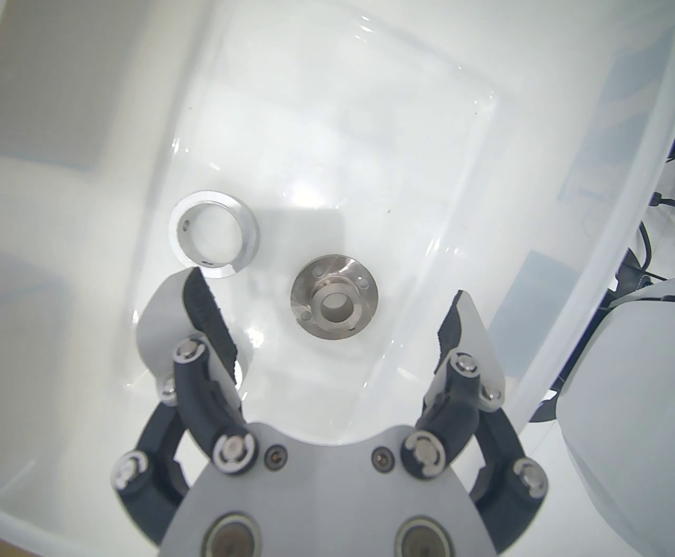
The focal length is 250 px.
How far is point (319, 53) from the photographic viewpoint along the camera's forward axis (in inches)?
5.42

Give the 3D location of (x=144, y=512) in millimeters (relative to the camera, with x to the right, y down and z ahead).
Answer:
(-45, 56, 55)

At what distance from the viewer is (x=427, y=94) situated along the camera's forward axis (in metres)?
0.14

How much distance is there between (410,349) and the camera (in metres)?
0.18

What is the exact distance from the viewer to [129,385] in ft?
0.58

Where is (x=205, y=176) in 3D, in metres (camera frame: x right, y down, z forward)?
(-0.074, -0.063, 0.149)

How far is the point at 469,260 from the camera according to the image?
17.0 centimetres

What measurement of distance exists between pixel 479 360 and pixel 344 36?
18.0cm

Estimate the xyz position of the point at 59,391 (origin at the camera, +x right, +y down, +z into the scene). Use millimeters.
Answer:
(-201, 82, 172)

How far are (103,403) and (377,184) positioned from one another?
0.826 ft

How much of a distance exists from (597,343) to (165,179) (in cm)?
36.9

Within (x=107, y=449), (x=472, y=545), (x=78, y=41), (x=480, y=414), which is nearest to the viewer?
(x=472, y=545)

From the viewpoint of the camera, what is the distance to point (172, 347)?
0.265 feet

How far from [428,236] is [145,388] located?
8.91 inches

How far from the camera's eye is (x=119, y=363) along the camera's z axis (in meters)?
0.17

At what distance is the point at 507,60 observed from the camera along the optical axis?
0.14 meters

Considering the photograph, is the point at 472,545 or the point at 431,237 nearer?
the point at 472,545

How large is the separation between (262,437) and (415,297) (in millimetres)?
138

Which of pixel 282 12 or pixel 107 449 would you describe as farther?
pixel 107 449

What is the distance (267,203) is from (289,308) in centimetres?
6.8

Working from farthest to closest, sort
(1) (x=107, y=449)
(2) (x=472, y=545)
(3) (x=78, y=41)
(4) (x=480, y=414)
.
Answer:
(1) (x=107, y=449) → (3) (x=78, y=41) → (4) (x=480, y=414) → (2) (x=472, y=545)

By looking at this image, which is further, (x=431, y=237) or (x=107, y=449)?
(x=107, y=449)

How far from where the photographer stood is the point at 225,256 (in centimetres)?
16.0
